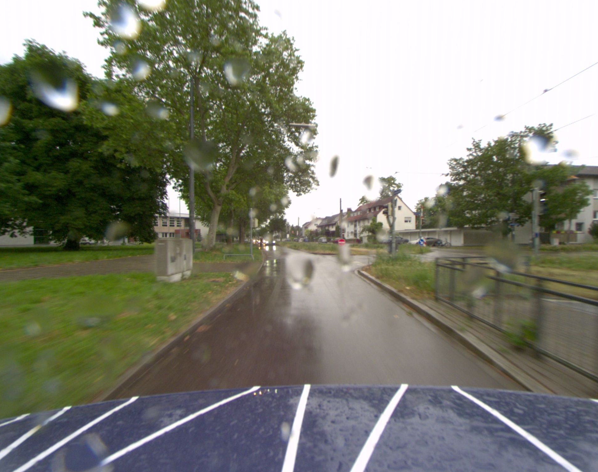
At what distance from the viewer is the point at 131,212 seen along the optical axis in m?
21.5

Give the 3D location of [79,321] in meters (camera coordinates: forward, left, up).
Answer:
(4.66, 3.49, -1.36)

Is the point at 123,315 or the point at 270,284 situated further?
the point at 270,284

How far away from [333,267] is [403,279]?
21.4 ft

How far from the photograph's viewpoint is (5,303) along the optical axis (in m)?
5.97

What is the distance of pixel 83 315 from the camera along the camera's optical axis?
17.4ft

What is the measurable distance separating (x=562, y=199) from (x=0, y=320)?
39168 mm

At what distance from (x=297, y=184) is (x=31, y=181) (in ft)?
56.0

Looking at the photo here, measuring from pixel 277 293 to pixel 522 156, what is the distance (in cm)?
3265

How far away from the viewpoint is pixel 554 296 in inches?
264

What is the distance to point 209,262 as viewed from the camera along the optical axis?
52.9 ft

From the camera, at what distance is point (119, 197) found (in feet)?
74.3

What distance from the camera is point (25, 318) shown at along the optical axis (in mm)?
4954

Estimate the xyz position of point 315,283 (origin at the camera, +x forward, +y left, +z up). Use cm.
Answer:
(1036, -59, -173)

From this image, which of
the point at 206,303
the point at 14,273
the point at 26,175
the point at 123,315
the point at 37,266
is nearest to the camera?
the point at 123,315

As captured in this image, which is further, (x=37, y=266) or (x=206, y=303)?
(x=37, y=266)

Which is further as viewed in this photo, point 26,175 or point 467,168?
point 467,168

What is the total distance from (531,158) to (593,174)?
1305cm

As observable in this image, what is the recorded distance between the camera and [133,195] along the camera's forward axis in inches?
864

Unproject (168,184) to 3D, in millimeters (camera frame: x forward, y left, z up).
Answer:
(24920, 11071, 4368)

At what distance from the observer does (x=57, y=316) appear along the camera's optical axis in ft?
17.5

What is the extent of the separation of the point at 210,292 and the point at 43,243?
1531 inches

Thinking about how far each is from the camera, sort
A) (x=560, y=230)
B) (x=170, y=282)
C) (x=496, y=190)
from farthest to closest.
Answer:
(x=560, y=230) → (x=496, y=190) → (x=170, y=282)
